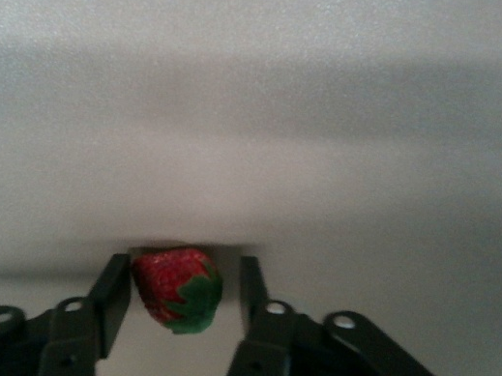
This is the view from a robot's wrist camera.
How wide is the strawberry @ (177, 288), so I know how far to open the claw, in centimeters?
3.2 cm
